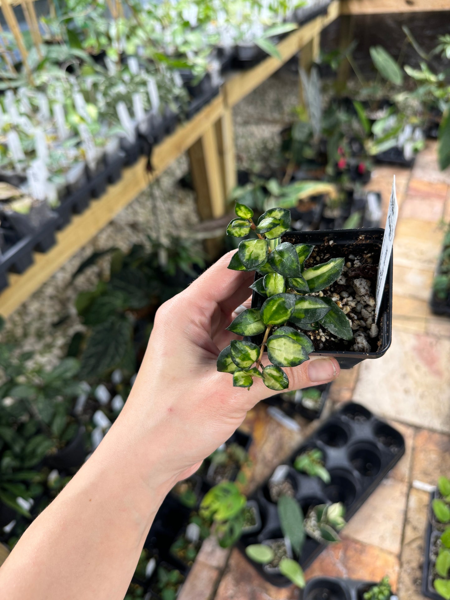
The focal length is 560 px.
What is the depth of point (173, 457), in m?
0.37
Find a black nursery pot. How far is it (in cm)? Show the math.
Pixel: (345, 249)
Edges: (333, 231), (371, 357)
Size in pixels = √((371 − 333)² + (357 − 231)²) = 132 px
Real size ≈ 8.4 cm
Distance from the camera = focal length × real size ÷ size in pixels = 560 × 8.4 ÷ 132 = 35.6 cm
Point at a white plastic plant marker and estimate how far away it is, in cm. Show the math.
Pixel: (386, 249)
Edges: (375, 321), (394, 175)
Size in pixels = √((394 − 375)² + (321 − 175)²) = 147 px
Real size ≈ 7.8 cm
Distance from the camera = focal length × real size ÷ size in pixels = 560 × 7.8 ÷ 147 = 29.7 cm
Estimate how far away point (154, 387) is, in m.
0.36
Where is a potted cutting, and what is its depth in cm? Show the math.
Pixel: (303, 298)
Edges: (249, 386), (338, 231)
Size in pixels = √((338 − 249)² + (386 − 231)²) = 179 px
Real size ≈ 10.0 cm
Distance from the camera = focal length × real size ÷ size in pixels = 560 × 10.0 ÷ 179 = 31.3 cm
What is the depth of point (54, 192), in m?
0.52
